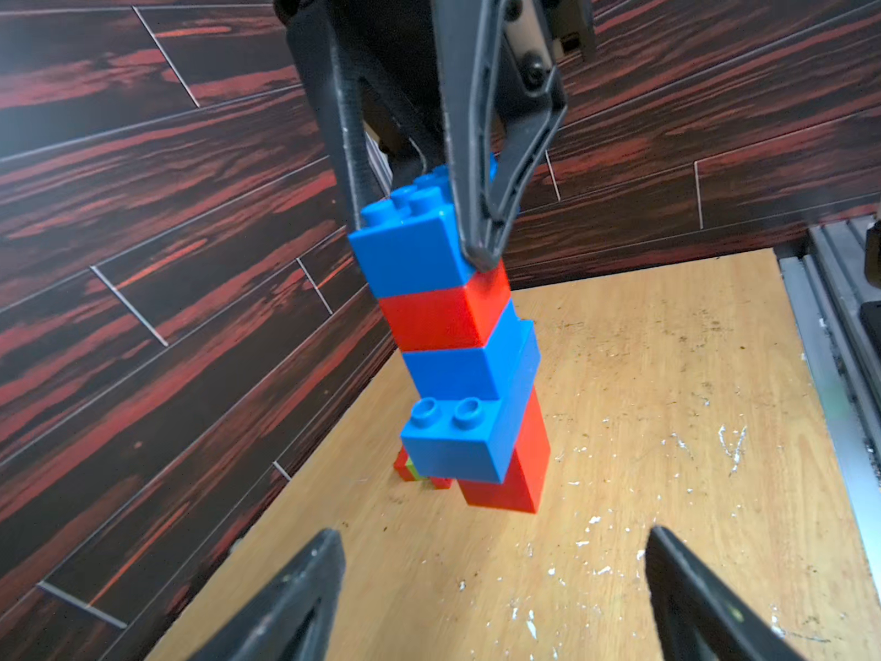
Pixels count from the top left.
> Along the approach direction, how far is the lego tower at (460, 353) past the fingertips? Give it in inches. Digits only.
1.4
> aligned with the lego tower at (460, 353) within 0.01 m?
nope
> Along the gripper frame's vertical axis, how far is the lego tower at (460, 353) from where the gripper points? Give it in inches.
1.3 up
